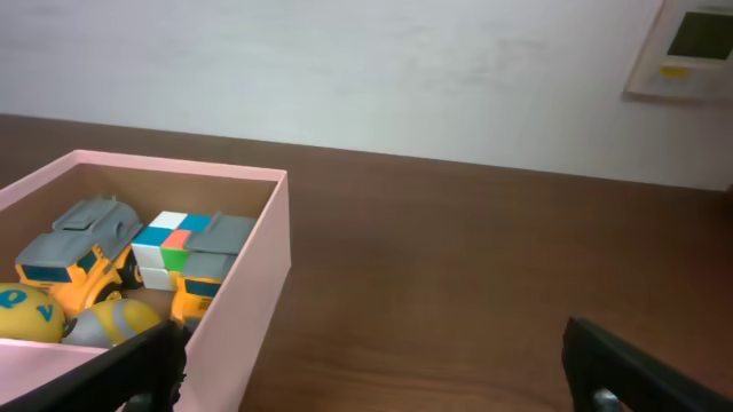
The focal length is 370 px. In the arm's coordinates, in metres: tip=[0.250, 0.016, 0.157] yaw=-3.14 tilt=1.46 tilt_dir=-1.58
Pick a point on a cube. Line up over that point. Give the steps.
Cube: at (151, 238)
Spot straight below the gripper: below the image
Error right in the image ≈ -0.169 m
Error up in the image ≈ 0.184 m
Image right, in the arm's axes = (cos(yaw), sin(yaw)) = (cos(-3.14), sin(-3.14)) = (-1.000, -0.002)
Image up, in the arm's axes = (-sin(yaw), cos(yaw)) = (0.002, -1.000)
Move = error right × image right + error up × image up = -0.169 × (-1.000, -0.002) + 0.184 × (0.002, -1.000) = (0.169, -0.184) m
Goal = tip + move = (0.250, 0.016) + (0.169, -0.184) = (0.419, -0.168) m
Length of the move = √(0.169² + (-0.184)²) = 0.250 m
Lined up already (within 0.02 m)? 0.250 ≥ 0.02, so no
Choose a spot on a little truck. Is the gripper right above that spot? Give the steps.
Little truck: at (77, 263)
Spot straight below the gripper: below the image
Error right in the image ≈ -0.197 m
Error up in the image ≈ 0.138 m
Image right, in the arm's axes = (cos(yaw), sin(yaw)) = (cos(-3.14), sin(-3.14)) = (-1.000, -0.002)
Image up, in the arm's axes = (-sin(yaw), cos(yaw)) = (0.002, -1.000)
Move = error right × image right + error up × image up = -0.197 × (-1.000, -0.002) + 0.138 × (0.002, -1.000) = (0.197, -0.138) m
Goal = tip + move = (0.250, 0.016) + (0.197, -0.138) = (0.447, -0.122) m
Length of the move = √(0.197² + (-0.138)²) = 0.241 m
Lined up (within 0.02 m)? 0.241 ≥ 0.02, so no
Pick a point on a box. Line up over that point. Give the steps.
Box: at (156, 183)
Spot straight below the gripper: below the image
Error right in the image ≈ -0.181 m
Error up in the image ≈ 0.228 m
Image right, in the arm's axes = (cos(yaw), sin(yaw)) = (cos(-3.14), sin(-3.14)) = (-1.000, -0.002)
Image up, in the arm's axes = (-sin(yaw), cos(yaw)) = (0.002, -1.000)
Move = error right × image right + error up × image up = -0.181 × (-1.000, -0.002) + 0.228 × (0.002, -1.000) = (0.181, -0.228) m
Goal = tip + move = (0.250, 0.016) + (0.181, -0.228) = (0.431, -0.212) m
Length of the move = √(0.181² + (-0.228)²) = 0.291 m
Lined up already (within 0.02 m)? 0.291 ≥ 0.02, so no
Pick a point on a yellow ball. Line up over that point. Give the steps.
Yellow ball: at (31, 313)
Spot straight below the gripper: below the image
Error right in the image ≈ -0.190 m
Error up in the image ≈ 0.089 m
Image right, in the arm's axes = (cos(yaw), sin(yaw)) = (cos(-3.14), sin(-3.14)) = (-1.000, -0.002)
Image up, in the arm's axes = (-sin(yaw), cos(yaw)) = (0.002, -1.000)
Move = error right × image right + error up × image up = -0.190 × (-1.000, -0.002) + 0.089 × (0.002, -1.000) = (0.190, -0.089) m
Goal = tip + move = (0.250, 0.016) + (0.190, -0.089) = (0.440, -0.073) m
Length of the move = √(0.190² + (-0.089)²) = 0.210 m
Lined up already (within 0.02 m)? 0.210 ≥ 0.02, so no
